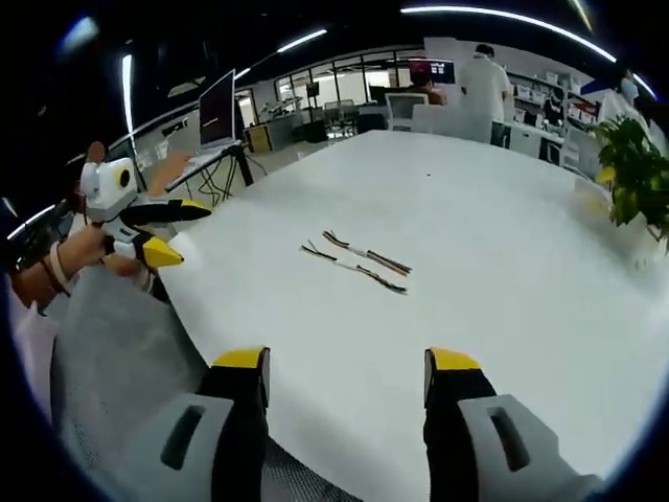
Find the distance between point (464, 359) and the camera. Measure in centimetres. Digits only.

8.5

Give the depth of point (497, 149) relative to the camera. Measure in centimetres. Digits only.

72.5

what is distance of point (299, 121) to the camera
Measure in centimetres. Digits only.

469.5

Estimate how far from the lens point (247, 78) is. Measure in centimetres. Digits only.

413.6

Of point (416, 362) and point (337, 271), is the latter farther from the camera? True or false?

True

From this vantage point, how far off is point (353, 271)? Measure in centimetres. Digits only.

29.8

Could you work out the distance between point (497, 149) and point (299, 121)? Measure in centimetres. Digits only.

518.3

